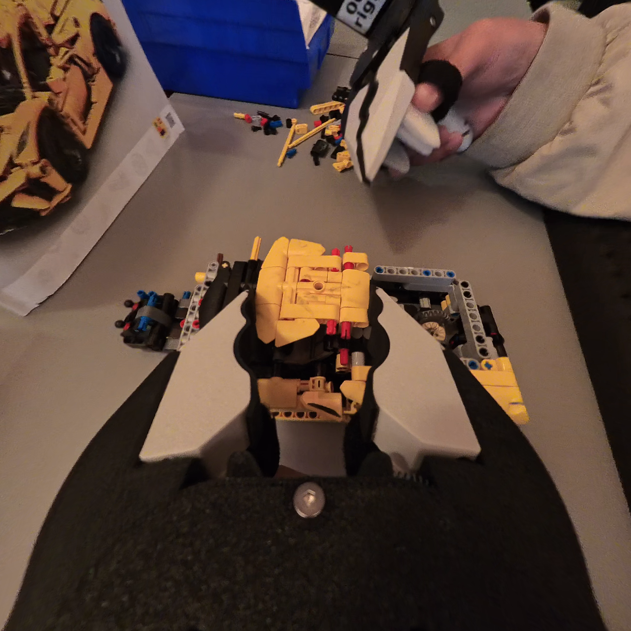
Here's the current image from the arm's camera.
Determine the distance from point [68, 105] to point [476, 77]. Answer in cm.
Approximately 31.6 centimeters
Determine the distance from point [269, 313] to point [187, 22]. Answer in cm.
Approximately 38.4 centimeters
Determine the distance from point [532, 98] to point [151, 588]. Answer in cm.
Approximately 34.5 centimeters
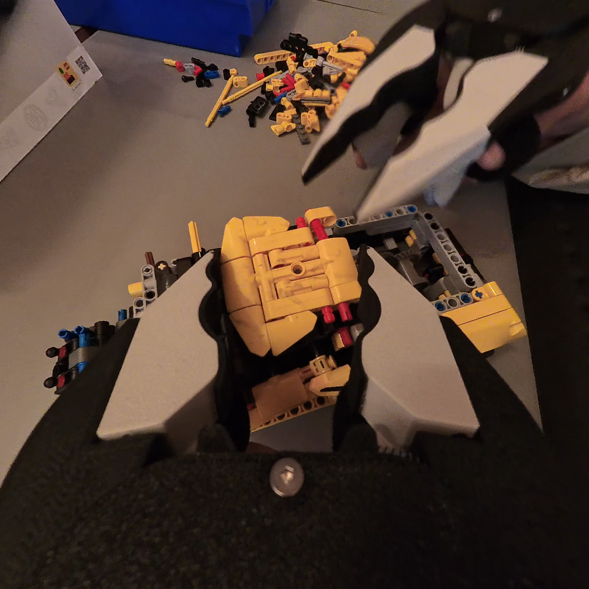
Determine the distance from point [569, 187] to point [400, 436]. Answer in cm.
Approximately 26.8 centimeters
Determine the distance from point [13, 456] to point [6, 19]. Answer in cm.
Approximately 31.0 centimeters
Determine the distance from point [47, 444] to point [407, 441]. Answer in cm.
Approximately 7.5 centimeters
